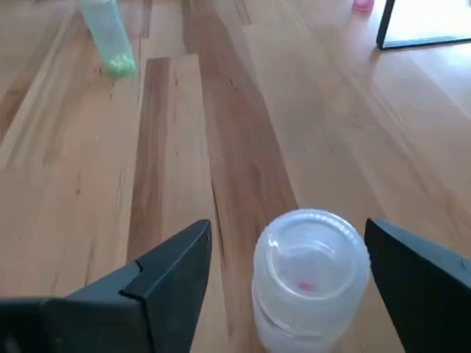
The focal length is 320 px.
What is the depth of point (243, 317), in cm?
13.2
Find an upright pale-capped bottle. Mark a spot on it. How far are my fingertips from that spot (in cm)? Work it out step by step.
Where the fingertips would meet: at (295, 231), depth: about 10.9 cm
Upright pale-capped bottle: at (311, 265), depth: about 9.1 cm
Ahead = object depth - fingertip depth = 9.1 - 10.9 = -1.8 cm
Right of the fingertips: about 0.3 cm
Down from the fingertips: about 0.7 cm
Straight-line distance = sqrt(ahead^2 + right^2 + down^2) = sqrt((-1.8)^2 + 0.3^2 + 0.7^2) = 2.0 cm
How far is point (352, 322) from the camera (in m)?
0.130
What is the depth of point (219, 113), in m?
0.221
